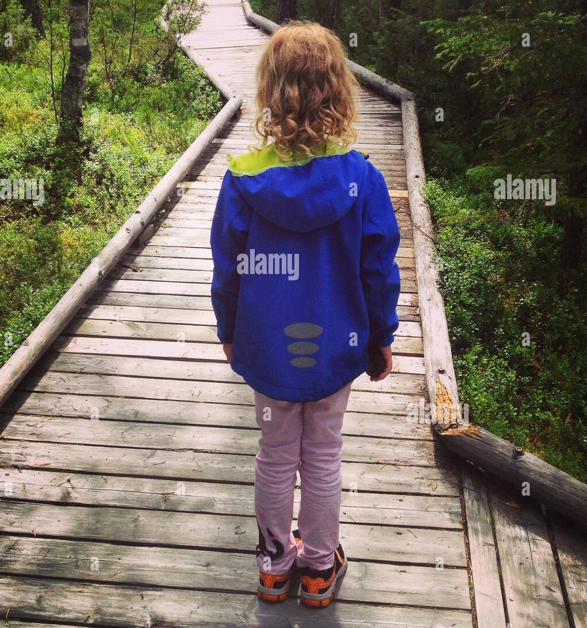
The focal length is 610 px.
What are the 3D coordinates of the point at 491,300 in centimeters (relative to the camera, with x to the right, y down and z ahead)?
(185, -13, 580)

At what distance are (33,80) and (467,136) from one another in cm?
795

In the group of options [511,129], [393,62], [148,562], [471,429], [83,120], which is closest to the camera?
[148,562]

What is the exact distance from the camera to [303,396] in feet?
7.74

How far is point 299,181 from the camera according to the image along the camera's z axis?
7.16 feet

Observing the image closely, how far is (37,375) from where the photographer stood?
4328 millimetres

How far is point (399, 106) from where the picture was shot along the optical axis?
10.6m

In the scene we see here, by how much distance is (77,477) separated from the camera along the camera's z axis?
350 centimetres

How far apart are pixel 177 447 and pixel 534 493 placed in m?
2.03

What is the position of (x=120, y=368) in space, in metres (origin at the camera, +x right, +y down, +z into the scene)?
(-1.26, 0.40, 4.42)

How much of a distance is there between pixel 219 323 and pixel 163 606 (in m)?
1.34

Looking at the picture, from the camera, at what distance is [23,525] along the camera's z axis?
320 centimetres

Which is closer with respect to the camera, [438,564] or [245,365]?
[245,365]

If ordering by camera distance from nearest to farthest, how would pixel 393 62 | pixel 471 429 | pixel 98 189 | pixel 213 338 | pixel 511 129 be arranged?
pixel 471 429 < pixel 213 338 < pixel 511 129 < pixel 98 189 < pixel 393 62

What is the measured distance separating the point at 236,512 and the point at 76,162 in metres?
6.62

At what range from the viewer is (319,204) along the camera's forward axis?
2169mm

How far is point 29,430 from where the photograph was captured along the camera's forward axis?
3833 millimetres

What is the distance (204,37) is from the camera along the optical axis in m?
16.4

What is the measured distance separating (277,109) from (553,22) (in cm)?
434

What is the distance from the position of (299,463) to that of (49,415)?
2063 millimetres

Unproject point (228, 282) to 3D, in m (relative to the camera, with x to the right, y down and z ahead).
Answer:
(-0.26, -0.13, 2.40)

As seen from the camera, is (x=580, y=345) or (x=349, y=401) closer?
(x=349, y=401)

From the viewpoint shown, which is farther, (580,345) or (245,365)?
(580,345)
